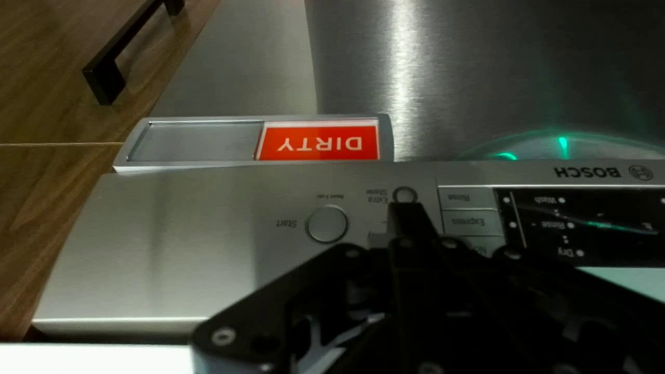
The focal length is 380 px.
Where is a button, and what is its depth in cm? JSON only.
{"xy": [326, 224], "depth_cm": 19.9}
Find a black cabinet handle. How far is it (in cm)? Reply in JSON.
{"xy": [102, 74], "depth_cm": 32.8}
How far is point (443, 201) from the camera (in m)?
0.20
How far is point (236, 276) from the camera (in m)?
0.19
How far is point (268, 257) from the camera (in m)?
0.19
